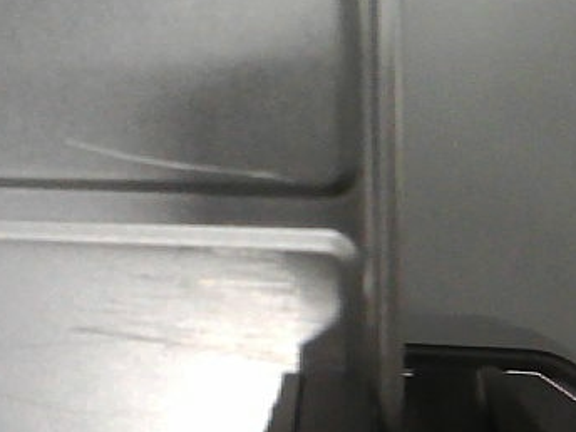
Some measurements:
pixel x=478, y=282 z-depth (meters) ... 1.023
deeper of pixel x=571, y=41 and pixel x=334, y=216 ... pixel x=571, y=41
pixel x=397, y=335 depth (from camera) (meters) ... 0.120
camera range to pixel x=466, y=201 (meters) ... 1.012
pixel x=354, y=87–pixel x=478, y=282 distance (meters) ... 0.932
